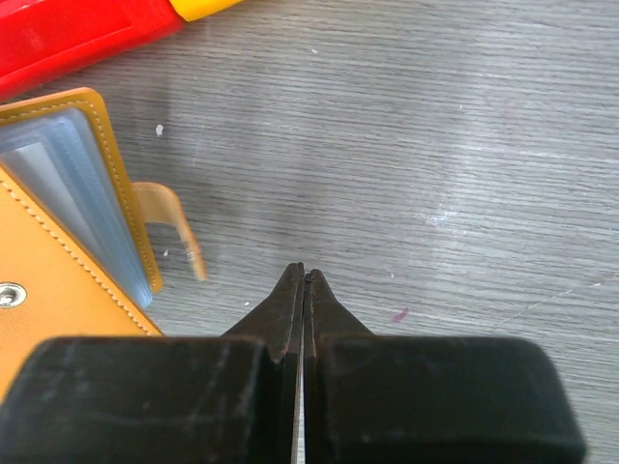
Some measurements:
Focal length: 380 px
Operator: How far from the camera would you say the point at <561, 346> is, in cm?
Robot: 18.7 centimetres.
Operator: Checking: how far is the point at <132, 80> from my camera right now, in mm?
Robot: 176 millimetres.
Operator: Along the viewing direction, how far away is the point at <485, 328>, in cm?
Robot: 18.9 centimetres.
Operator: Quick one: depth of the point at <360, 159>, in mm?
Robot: 175 millimetres.
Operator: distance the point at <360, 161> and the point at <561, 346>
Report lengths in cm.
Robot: 13.7 centimetres.
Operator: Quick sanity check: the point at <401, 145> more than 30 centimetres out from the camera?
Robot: Nope.
